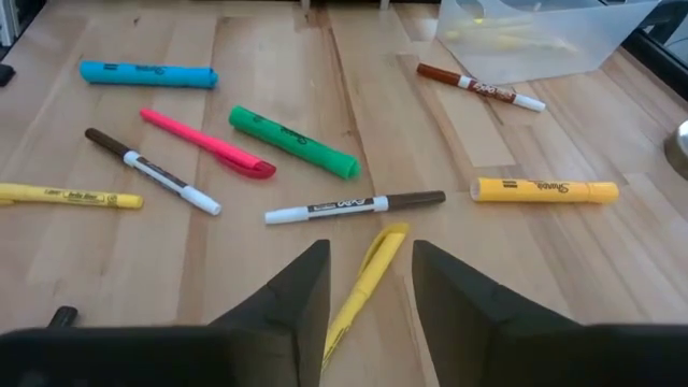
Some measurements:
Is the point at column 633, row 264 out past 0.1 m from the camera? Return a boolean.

True

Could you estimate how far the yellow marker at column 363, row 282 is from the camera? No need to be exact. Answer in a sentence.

The camera is 0.22 m from the yellow marker at column 363, row 282.

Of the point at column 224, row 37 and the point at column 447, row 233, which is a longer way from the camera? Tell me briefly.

The point at column 224, row 37 is the farther one.

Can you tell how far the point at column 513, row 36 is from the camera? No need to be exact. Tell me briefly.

It's about 0.35 m away.

